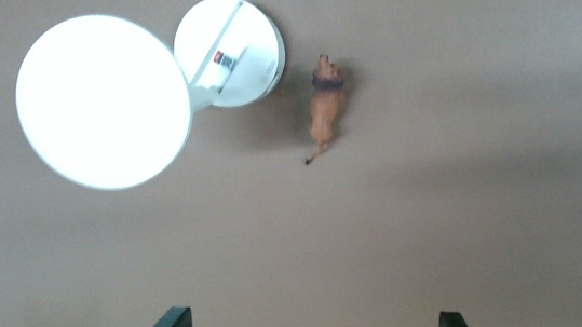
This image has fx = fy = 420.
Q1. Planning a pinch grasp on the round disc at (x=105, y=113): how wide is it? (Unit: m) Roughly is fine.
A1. approximately 0.11 meters

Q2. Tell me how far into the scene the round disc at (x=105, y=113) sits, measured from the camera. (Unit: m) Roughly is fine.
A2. approximately 0.29 meters

